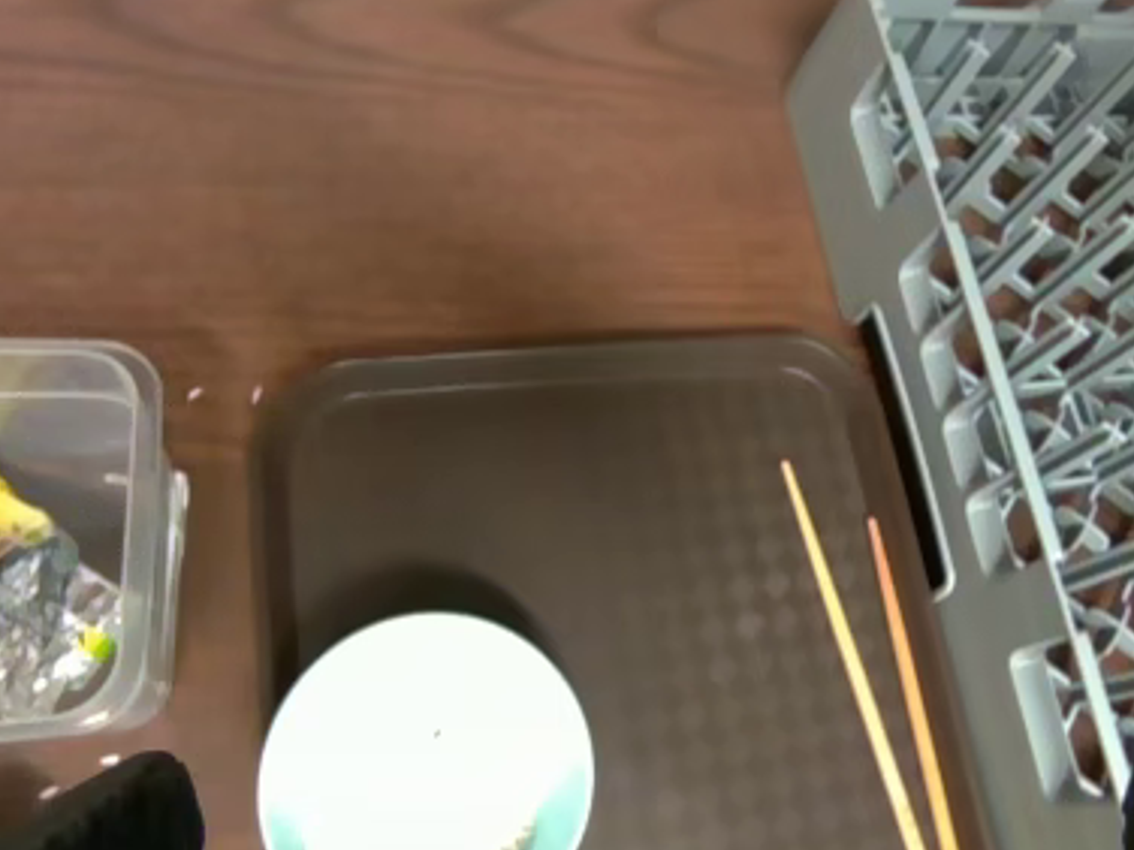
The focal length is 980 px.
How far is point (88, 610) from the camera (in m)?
0.329
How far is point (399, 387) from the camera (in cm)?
45.3
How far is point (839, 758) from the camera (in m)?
0.441
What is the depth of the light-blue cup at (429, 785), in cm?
35.1
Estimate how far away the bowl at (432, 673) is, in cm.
35.1
